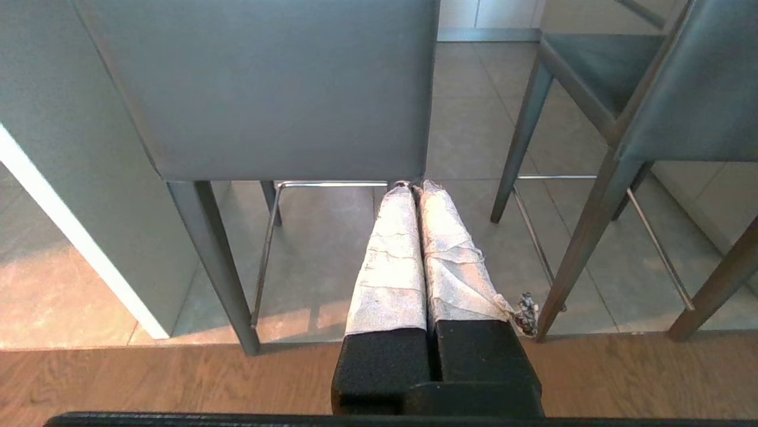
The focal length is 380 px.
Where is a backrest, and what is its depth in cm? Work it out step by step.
Location: (275, 88)
Edges: (119, 90), (430, 90)
Size in the image = 430 - 119 = 311 px
Actual size ≈ 35.2 cm
Distance from the camera = focal length * actual size / size in the image = 380 * 35.2 / 311 = 43.0 cm
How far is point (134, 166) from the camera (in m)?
0.801
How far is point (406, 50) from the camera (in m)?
0.392
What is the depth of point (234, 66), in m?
0.405
